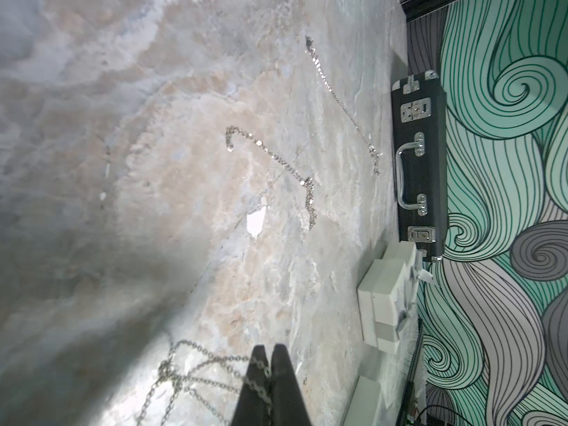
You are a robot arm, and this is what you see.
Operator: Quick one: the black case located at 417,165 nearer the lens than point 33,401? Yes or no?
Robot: No.
